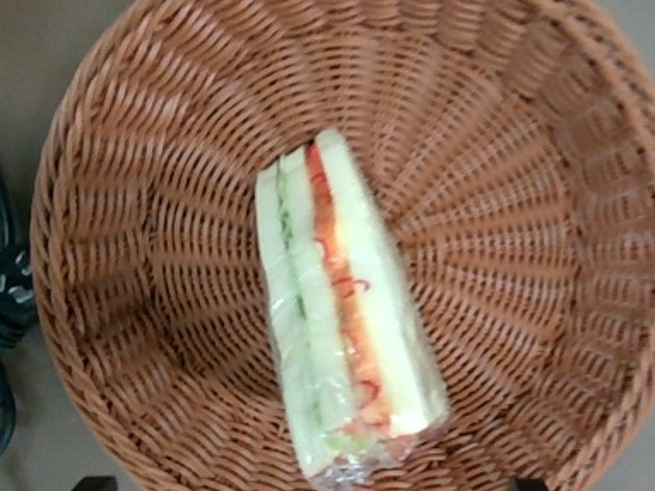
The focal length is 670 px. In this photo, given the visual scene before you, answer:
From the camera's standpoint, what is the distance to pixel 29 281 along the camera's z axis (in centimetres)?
33.4

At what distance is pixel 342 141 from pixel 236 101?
0.208ft

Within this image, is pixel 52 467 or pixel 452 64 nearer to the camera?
pixel 452 64

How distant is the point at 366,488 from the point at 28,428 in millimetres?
195

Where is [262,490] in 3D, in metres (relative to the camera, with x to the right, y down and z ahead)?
(-0.032, 0.122, 0.328)

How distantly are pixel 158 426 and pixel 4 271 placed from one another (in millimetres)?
109

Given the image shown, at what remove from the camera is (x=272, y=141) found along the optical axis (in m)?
0.328

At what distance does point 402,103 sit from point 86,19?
0.545 feet

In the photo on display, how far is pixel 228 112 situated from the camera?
33.0 centimetres

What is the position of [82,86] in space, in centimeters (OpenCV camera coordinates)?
(-10.5, -6.8, 29.5)

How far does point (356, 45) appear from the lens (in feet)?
1.050

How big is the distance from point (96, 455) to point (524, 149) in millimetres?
285

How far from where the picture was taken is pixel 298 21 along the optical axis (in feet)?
1.037

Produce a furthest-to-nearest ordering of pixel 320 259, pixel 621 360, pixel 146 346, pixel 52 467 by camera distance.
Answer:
pixel 52 467
pixel 146 346
pixel 621 360
pixel 320 259

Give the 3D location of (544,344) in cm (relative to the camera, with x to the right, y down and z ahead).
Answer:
(11.0, 5.0, 32.8)

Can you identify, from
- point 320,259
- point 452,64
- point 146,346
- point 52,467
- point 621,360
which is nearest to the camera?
point 320,259

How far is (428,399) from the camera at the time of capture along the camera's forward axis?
0.780 ft

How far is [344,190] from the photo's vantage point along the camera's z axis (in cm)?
28.2

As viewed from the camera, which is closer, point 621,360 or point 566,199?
point 621,360

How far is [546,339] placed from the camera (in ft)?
1.076

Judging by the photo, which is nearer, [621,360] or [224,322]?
[621,360]

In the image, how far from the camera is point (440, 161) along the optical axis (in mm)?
318

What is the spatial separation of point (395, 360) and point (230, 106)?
0.525 feet
